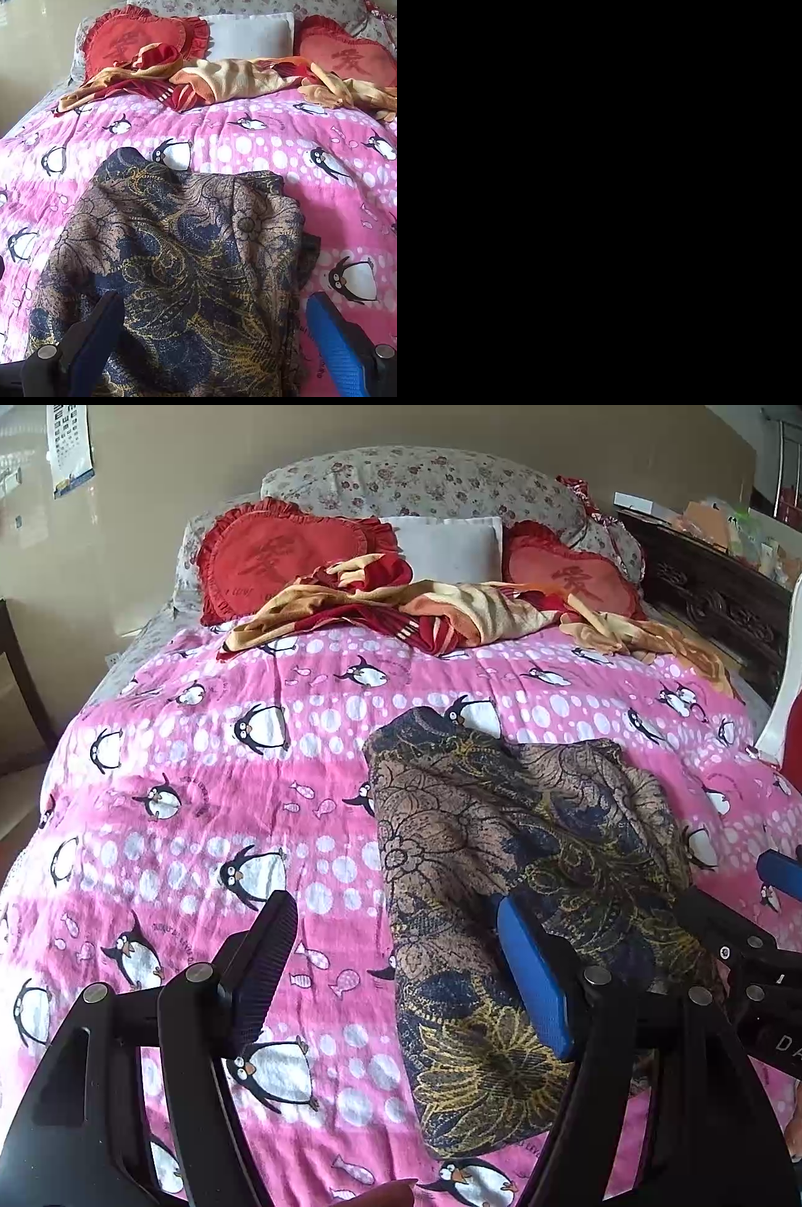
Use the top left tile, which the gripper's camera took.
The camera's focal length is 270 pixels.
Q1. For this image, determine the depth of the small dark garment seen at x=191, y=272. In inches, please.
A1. I'd estimate 7.9 in.

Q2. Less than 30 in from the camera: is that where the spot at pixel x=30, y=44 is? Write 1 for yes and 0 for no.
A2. 0

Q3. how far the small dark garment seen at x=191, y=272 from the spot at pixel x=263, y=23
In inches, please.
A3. It comes to 32.5 in.

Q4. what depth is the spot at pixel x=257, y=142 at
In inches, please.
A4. Close to 12.1 in.

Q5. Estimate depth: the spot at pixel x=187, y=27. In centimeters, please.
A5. I'd say 69.6 cm.

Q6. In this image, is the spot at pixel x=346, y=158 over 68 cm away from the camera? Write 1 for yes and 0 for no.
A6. 0

